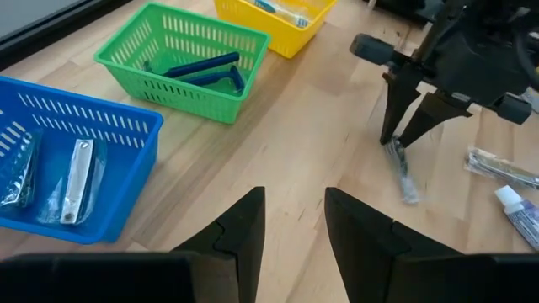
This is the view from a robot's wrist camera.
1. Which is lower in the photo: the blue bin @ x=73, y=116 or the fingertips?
the fingertips
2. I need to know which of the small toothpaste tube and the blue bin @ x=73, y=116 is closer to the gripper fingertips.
the blue bin
